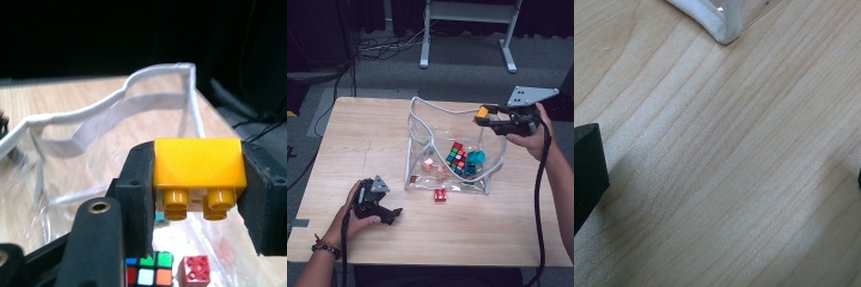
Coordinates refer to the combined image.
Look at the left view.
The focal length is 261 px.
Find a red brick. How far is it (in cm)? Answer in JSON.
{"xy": [195, 270], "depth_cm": 31.1}
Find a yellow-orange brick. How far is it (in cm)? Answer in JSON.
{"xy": [199, 163], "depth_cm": 8.9}
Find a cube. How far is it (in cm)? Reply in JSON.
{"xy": [148, 268], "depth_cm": 26.5}
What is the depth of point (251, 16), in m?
1.415
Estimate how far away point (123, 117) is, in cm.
29.2
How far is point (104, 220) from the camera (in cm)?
6.2
